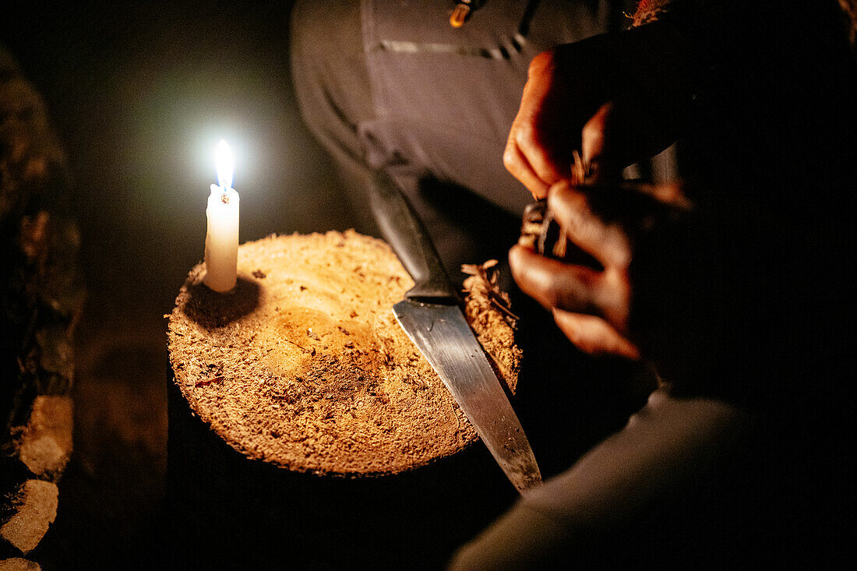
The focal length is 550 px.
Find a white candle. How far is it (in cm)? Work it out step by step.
Location: (222, 226)
Edge pixels: (220, 290), (223, 142)
Size in pixels = √((223 - 220)² + (290 - 142)²) = 148 px
Physical size ≈ 11.3 cm
Distance from the camera = focal length · physical size / size in pixels = 550 · 11.3 / 148 = 42.0 cm
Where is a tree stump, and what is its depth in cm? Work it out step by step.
Location: (322, 416)
Edge pixels: (193, 269), (445, 560)
Size in pixels = √((445 - 193)² + (560 - 269)²) = 385 px
Physical size ≈ 29.0 cm
Distance from the camera = focal length · physical size / size in pixels = 550 · 29.0 / 385 = 41.4 cm
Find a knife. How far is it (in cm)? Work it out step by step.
Location: (449, 335)
Edge pixels: (375, 173), (523, 489)
Size in pixels = √((523 - 375)² + (489 - 173)²) = 349 px
Physical size ≈ 27.7 cm
Distance from the camera = focal length · physical size / size in pixels = 550 · 27.7 / 349 = 43.7 cm
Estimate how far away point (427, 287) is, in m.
0.466
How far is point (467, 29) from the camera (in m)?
0.587
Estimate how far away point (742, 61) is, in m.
0.471
